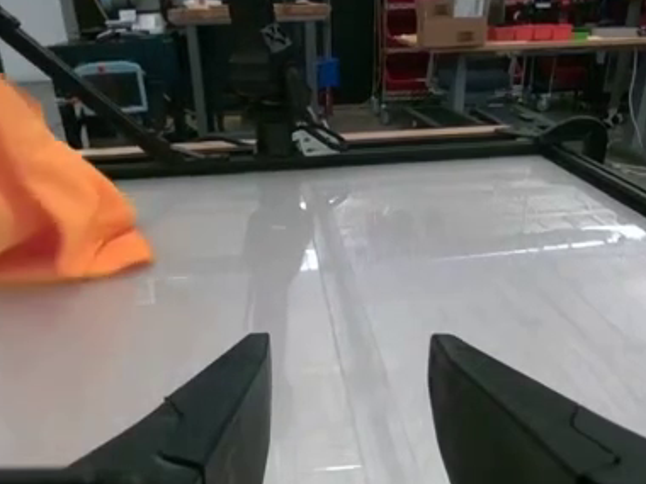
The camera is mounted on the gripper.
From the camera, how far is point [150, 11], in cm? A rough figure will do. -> 284 cm
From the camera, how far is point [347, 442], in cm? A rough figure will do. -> 29 cm
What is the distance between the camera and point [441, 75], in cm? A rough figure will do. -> 342 cm
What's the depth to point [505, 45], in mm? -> 3074 mm
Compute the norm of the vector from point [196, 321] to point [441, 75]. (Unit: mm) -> 3298 mm
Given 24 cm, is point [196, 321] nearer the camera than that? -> no
